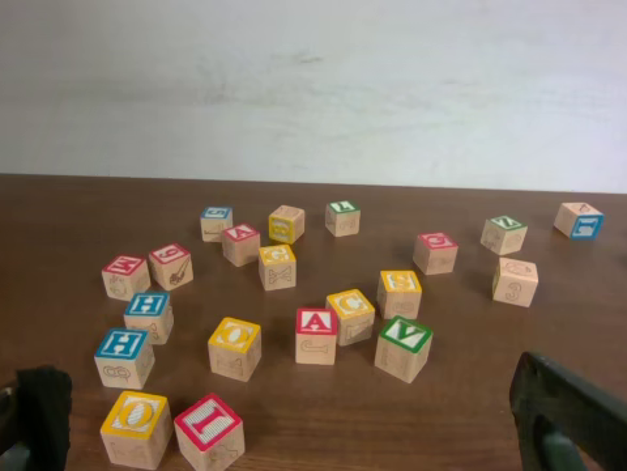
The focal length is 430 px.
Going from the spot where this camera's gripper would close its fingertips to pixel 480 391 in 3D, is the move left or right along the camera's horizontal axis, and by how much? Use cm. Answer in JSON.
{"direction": "right", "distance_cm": 12.6}

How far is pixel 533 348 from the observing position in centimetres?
35.1

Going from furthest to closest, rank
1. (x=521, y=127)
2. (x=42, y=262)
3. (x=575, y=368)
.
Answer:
(x=521, y=127), (x=42, y=262), (x=575, y=368)

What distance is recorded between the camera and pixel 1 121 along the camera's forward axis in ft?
1.960

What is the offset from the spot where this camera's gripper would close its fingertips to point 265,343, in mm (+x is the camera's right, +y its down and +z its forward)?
(-30, 53, 246)

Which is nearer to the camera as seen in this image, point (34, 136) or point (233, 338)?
point (233, 338)

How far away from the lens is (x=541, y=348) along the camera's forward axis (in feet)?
1.154

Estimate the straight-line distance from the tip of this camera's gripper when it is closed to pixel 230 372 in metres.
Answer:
0.226

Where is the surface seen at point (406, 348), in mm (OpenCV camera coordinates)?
(64, 79, 301)

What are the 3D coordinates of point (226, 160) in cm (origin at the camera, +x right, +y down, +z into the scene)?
(-12.8, -11.0, 61.5)

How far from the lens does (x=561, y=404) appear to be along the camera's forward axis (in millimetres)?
80

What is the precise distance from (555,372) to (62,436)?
0.335 feet

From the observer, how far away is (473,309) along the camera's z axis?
1.280 ft

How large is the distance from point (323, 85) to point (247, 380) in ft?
1.307

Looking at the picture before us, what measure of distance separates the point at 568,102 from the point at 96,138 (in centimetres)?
64.8

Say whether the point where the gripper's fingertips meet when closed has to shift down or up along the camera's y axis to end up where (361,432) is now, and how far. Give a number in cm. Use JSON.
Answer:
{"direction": "down", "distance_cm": 9.3}

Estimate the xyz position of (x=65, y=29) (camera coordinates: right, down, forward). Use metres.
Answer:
(-0.327, -0.272, 0.531)

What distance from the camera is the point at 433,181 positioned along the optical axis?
623 millimetres

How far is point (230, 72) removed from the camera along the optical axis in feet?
1.814

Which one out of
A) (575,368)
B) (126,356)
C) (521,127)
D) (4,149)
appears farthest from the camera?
(4,149)

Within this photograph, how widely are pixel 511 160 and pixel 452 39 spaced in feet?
0.606

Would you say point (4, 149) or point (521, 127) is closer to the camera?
point (521, 127)

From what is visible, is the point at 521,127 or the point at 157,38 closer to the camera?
the point at 157,38

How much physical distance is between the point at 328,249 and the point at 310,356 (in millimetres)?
169

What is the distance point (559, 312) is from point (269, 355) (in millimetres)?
260

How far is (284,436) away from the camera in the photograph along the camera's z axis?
270 mm

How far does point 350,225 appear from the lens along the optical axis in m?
0.493
